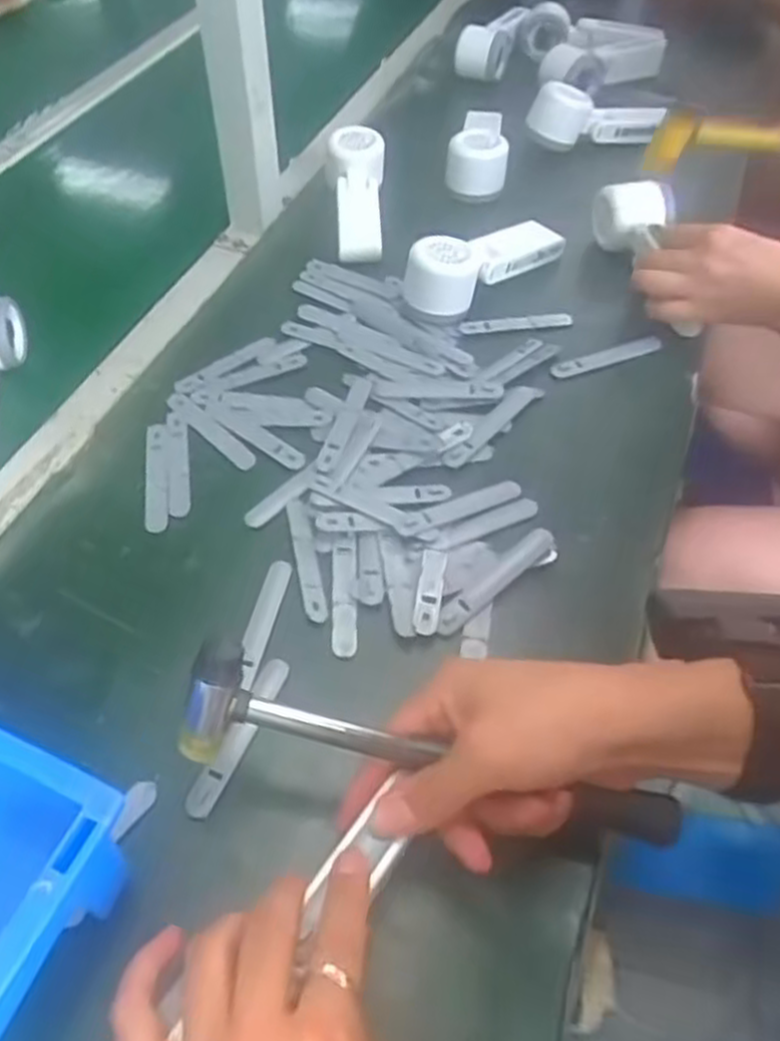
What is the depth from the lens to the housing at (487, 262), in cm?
68.4
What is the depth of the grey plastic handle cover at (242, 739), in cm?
44.9
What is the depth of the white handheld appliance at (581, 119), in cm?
83.9
